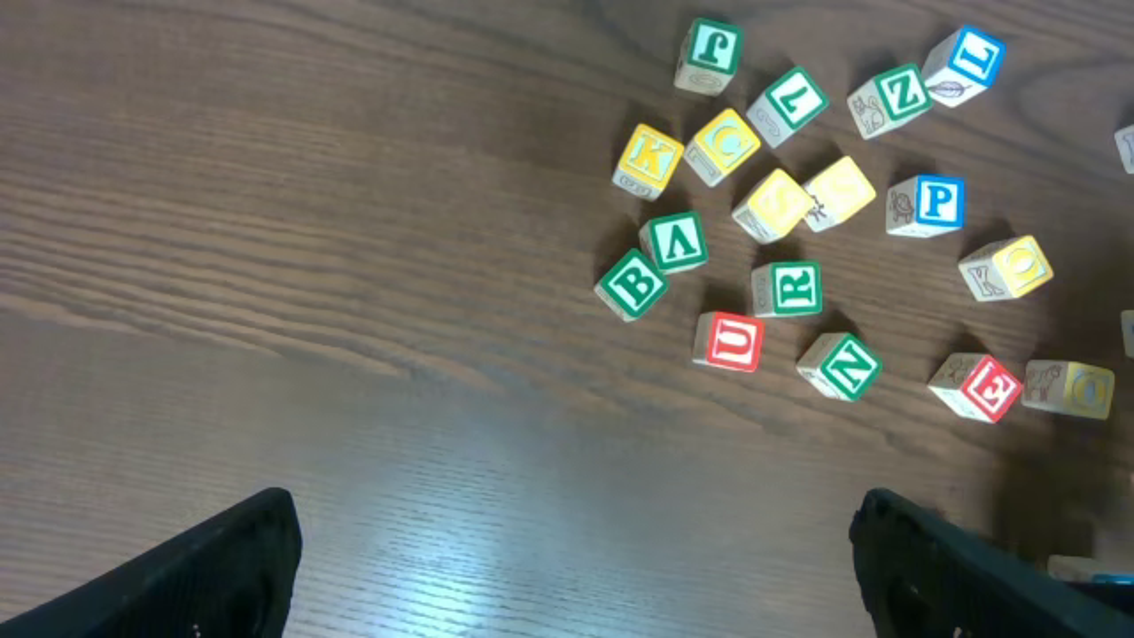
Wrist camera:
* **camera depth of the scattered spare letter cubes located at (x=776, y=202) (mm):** 334
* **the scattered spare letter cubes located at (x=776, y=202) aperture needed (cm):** 3.9
